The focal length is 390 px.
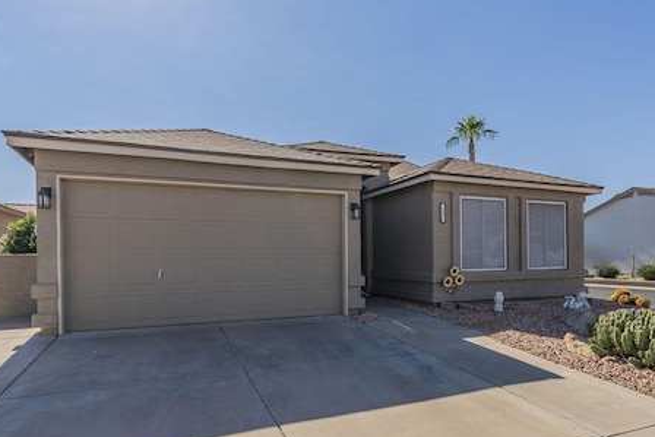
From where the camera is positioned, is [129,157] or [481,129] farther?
[481,129]

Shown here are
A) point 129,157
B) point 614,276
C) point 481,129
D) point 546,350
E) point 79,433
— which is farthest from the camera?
point 481,129

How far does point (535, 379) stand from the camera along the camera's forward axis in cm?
461

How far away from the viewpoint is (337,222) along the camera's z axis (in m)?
8.35

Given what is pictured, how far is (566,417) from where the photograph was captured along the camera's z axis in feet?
11.7

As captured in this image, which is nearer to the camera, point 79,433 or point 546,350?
point 79,433

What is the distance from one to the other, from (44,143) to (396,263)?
26.1ft

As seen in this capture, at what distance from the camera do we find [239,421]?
134 inches

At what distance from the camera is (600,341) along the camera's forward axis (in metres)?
5.37

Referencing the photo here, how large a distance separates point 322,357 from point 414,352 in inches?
54.1

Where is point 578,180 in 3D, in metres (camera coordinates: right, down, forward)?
(6.86, -1.00, 10.89)

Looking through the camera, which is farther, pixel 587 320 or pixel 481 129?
pixel 481 129

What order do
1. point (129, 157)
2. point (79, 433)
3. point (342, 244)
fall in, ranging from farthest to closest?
point (342, 244), point (129, 157), point (79, 433)

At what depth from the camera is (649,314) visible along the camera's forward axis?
543 cm

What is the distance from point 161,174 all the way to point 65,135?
160cm

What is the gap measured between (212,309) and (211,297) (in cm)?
22

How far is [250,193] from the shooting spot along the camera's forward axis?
25.5 feet

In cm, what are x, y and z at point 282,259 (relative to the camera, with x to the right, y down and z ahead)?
(-90, 84, 784)

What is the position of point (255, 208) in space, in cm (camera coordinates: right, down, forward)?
(-142, -17, 777)

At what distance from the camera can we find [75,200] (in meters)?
6.71

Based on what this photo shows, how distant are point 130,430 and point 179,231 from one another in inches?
173

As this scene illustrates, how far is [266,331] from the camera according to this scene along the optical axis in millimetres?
6817

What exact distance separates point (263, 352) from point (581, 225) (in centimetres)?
964
